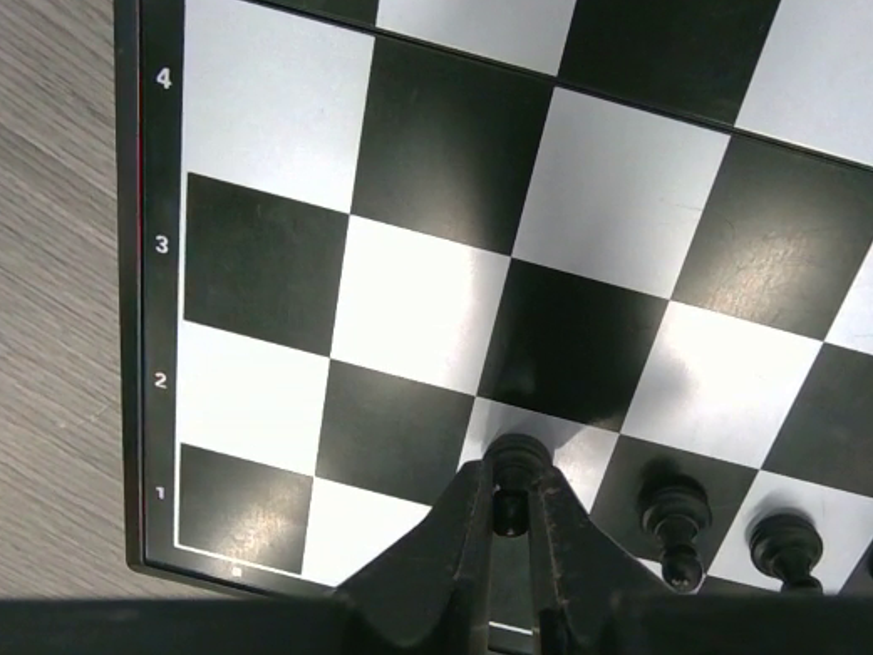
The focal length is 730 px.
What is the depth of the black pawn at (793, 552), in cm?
15.6
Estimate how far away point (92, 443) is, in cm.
18.8
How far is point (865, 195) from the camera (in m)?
0.128
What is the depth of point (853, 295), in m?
0.136
